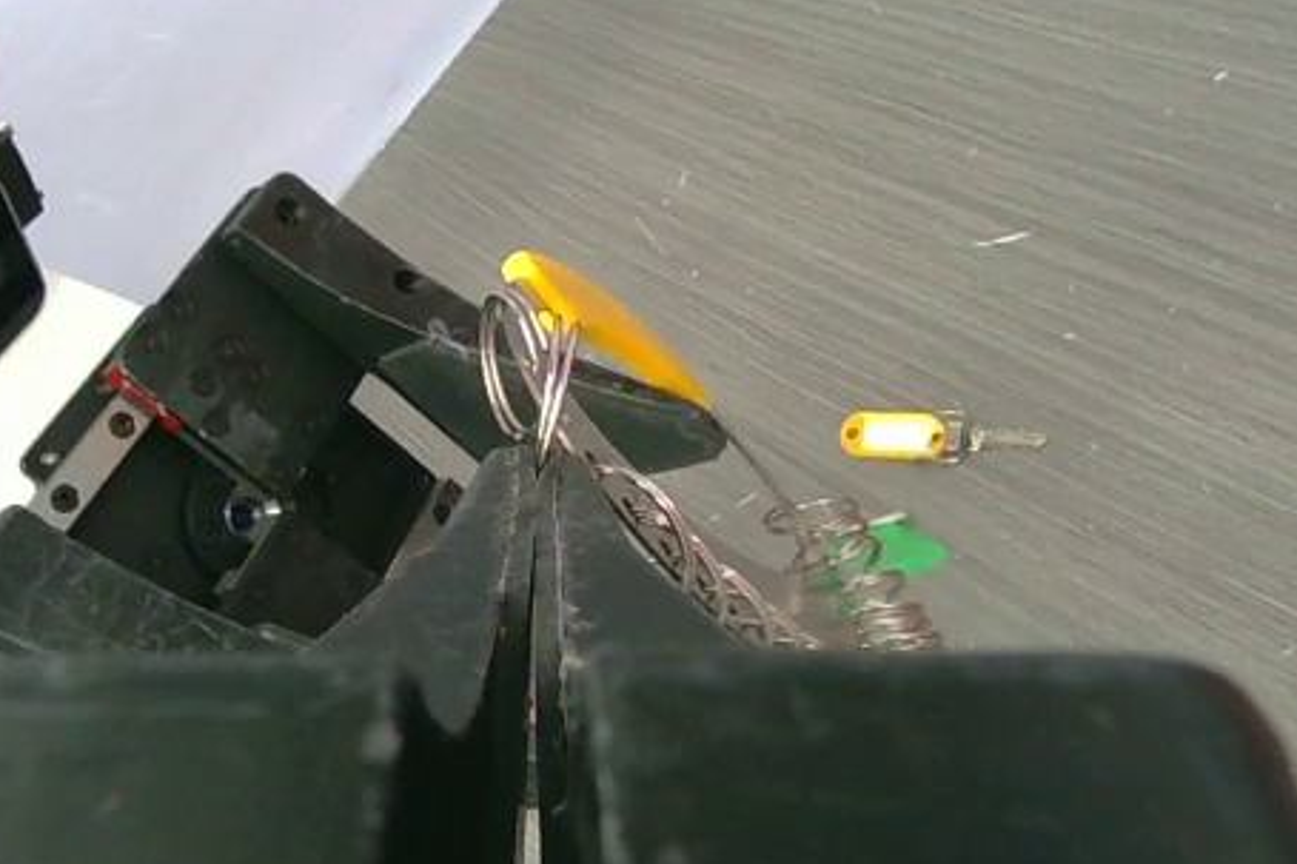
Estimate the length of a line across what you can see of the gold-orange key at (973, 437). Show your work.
Actual size: about 9.0 cm
Endpoints: (839, 437), (1047, 437)
Size in the image = 1047 - 839 = 208 px
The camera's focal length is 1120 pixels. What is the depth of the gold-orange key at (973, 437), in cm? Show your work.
Depth = focal length * actual size / size in the image = 1120 * 9.0 / 208 = 48.5 cm
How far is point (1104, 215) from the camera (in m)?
0.512
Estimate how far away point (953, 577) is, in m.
0.471
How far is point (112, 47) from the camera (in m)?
0.714
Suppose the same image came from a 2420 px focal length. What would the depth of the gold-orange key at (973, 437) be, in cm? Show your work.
Depth = focal length * actual size / size in the image = 2420 * 9.0 / 208 = 104.7 cm
